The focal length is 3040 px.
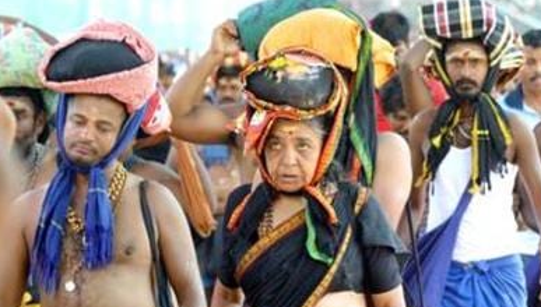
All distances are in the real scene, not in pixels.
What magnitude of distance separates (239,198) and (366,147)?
21.4 inches

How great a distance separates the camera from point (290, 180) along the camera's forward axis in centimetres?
957

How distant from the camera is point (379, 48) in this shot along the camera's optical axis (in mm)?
11402

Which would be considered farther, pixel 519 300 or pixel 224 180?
pixel 224 180

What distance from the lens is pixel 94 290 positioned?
9.32m

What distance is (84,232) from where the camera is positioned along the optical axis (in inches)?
368

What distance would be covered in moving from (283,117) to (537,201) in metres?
3.91

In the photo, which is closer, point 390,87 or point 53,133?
point 53,133

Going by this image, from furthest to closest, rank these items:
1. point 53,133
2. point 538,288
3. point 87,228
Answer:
point 538,288 > point 53,133 > point 87,228

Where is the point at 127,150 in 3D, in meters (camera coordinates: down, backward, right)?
(-0.01, -10.30, -0.48)

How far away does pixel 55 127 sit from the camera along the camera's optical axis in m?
10.5

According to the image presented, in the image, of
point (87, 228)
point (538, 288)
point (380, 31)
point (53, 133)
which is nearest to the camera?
point (87, 228)

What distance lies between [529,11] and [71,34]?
30516mm

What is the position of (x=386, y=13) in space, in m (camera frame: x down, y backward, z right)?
(-0.85, -18.41, 0.70)

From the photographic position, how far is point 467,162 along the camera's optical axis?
13100mm

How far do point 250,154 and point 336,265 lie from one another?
64 cm

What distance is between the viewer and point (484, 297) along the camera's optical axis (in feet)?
42.7

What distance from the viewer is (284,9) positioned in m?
11.9

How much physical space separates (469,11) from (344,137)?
3.22m

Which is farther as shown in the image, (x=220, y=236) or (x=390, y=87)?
(x=390, y=87)

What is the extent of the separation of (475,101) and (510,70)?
0.36 metres

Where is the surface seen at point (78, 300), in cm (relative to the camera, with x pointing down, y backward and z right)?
(45, -933, -59)

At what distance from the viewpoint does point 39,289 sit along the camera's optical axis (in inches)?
375
